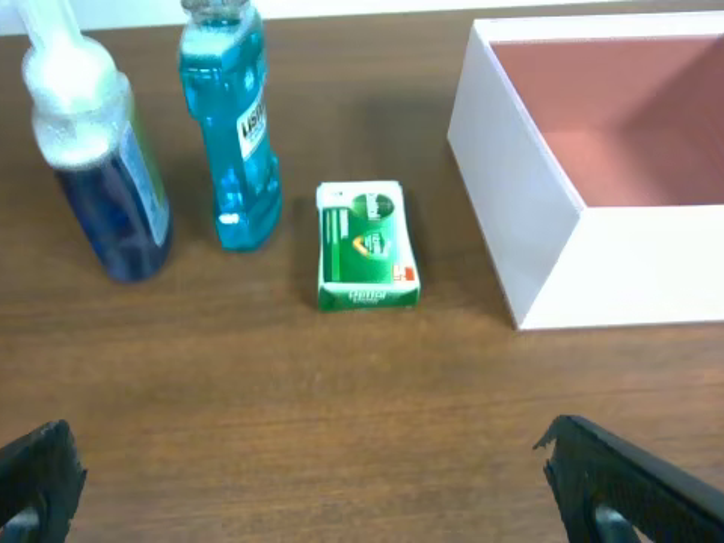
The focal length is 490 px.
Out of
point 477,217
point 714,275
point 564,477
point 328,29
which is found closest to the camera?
point 564,477

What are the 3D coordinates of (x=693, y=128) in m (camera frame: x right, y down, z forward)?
(0.255, -0.110, 0.399)

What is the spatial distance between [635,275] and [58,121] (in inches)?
11.28

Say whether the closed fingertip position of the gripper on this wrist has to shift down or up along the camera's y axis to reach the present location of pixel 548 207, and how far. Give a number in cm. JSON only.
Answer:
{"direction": "up", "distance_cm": 6.5}

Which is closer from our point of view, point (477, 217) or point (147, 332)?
point (147, 332)

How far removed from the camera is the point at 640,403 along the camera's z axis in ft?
0.866

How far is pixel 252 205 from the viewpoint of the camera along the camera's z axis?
0.962 ft

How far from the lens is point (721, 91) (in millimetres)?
371

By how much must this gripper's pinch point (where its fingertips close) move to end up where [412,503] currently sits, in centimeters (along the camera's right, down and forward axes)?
(3.2, 7.1, 12.9)

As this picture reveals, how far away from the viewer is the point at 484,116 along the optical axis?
32.2cm

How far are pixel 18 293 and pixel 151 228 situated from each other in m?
0.097

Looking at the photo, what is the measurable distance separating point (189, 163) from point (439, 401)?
26.0cm

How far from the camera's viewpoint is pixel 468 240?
1.096 ft

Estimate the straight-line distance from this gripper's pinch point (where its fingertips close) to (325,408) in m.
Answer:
0.160

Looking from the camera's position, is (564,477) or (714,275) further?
(714,275)

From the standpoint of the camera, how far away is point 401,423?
24.8 centimetres

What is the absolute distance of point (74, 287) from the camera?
0.291 meters

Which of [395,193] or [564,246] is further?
[395,193]

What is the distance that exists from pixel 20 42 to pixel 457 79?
1.548 ft

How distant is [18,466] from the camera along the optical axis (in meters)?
0.072

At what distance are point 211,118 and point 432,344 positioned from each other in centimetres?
16.9

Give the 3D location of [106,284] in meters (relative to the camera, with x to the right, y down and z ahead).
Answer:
(-0.160, 0.008, 0.294)

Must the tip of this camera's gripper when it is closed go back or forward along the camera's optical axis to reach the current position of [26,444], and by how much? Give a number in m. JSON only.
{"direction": "back", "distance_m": 0.018}

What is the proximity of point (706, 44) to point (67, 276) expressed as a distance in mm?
464

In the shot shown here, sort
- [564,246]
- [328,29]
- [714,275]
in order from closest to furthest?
[564,246], [714,275], [328,29]

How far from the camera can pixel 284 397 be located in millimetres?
253

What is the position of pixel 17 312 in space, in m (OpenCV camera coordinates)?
(-0.207, 0.025, 0.276)
